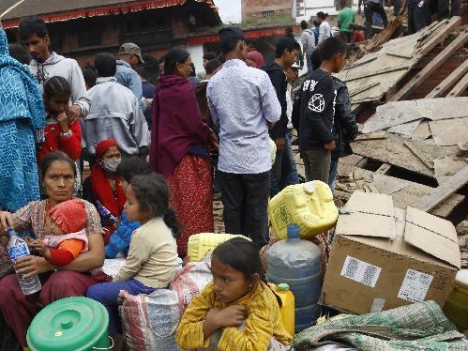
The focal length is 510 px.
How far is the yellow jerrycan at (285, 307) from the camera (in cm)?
276.0
